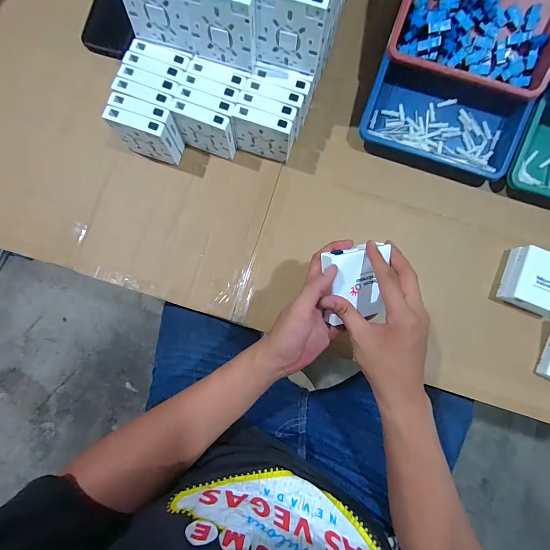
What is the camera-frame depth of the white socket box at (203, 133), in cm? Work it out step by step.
Edge pixels: (171, 114), (234, 138)
Real size across the line of sight ≈ 10.4 cm
Size in the image = sqrt((234 - 171)^2 + (138 - 114)^2) = 67 px
Focal length ≈ 310 px
Distance from the camera = focal length * real size / size in the image = 310 * 10.4 / 67 = 48.1 cm
